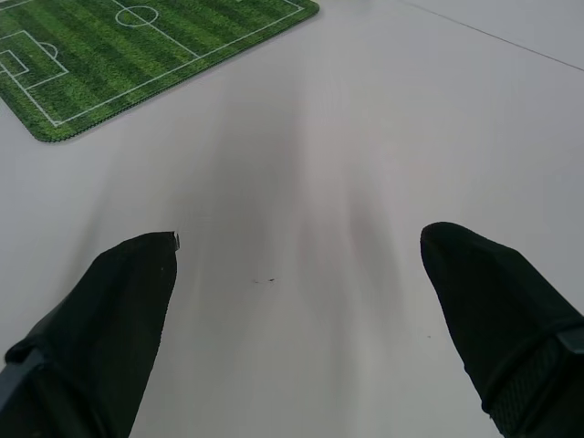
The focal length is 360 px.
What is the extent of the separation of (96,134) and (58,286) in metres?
0.10

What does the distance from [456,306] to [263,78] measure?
0.686 feet

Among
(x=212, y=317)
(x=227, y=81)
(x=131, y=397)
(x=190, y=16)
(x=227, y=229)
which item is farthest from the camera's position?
(x=190, y=16)

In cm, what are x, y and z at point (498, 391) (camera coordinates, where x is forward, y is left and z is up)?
(6.9, -4.2, -3.4)

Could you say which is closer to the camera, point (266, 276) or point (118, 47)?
point (266, 276)

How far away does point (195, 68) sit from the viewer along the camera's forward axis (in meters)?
0.25

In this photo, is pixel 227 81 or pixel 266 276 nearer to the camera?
pixel 266 276

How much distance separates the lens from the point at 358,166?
19.7 cm

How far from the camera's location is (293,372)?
0.442 ft

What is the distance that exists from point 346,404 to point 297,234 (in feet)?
0.25

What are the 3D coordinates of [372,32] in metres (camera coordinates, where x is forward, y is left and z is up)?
(0.285, -0.069, 0.147)

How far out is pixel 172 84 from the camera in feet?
0.79

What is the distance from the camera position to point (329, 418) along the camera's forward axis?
0.12 metres

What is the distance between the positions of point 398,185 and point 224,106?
120 millimetres

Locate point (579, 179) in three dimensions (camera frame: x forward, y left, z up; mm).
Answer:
(189, -157, 20)

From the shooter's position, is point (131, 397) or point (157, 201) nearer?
point (131, 397)

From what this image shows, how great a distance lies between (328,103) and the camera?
23.1cm

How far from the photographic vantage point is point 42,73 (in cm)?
24.7

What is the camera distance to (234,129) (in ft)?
0.71

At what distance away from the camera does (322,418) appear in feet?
0.41

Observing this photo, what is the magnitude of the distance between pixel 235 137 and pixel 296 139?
3.6cm

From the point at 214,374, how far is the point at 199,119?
0.15 m

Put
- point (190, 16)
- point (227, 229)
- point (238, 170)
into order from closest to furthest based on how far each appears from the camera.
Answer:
point (227, 229) → point (238, 170) → point (190, 16)
